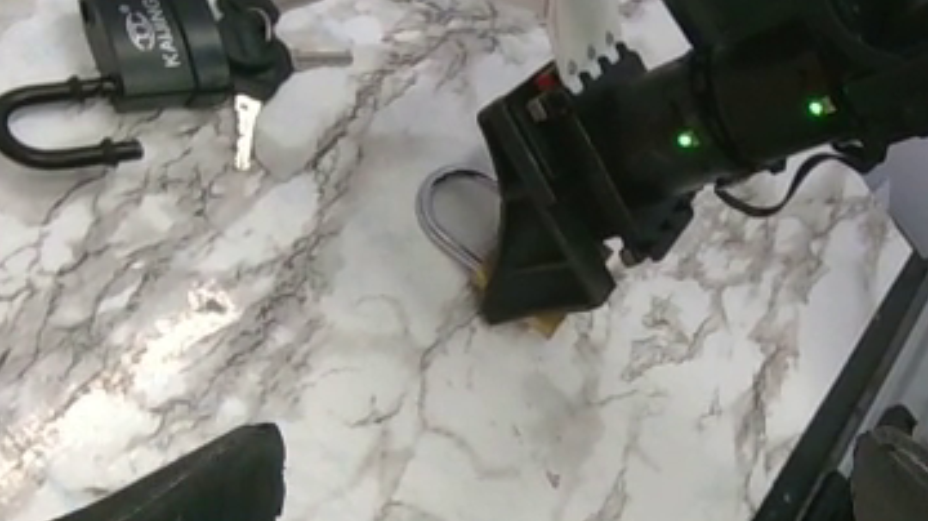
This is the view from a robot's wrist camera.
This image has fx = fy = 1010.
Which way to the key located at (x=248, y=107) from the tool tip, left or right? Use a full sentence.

To bring the tool in line with the key located at (x=248, y=107), nudge it left.

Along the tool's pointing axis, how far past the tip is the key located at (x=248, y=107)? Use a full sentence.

Projected onto the approach axis, the distance from the fingertips to the key located at (x=248, y=107) comes to 29.6 cm.

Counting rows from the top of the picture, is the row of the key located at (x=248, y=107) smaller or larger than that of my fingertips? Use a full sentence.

The row number is smaller for the key located at (x=248, y=107).

